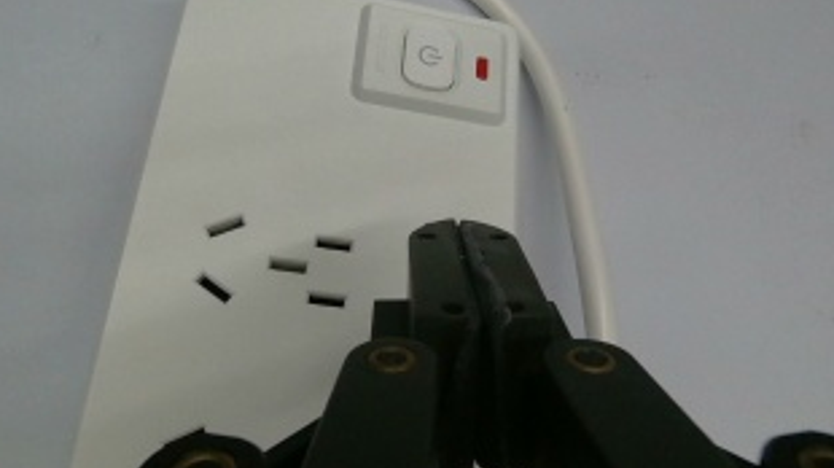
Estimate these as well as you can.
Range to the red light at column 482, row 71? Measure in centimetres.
14.9cm
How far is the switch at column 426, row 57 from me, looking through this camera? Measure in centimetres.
14.5cm
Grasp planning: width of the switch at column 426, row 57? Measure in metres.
0.013m
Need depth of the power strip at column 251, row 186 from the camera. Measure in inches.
5.1in
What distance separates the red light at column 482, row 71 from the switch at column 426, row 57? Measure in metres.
0.015m
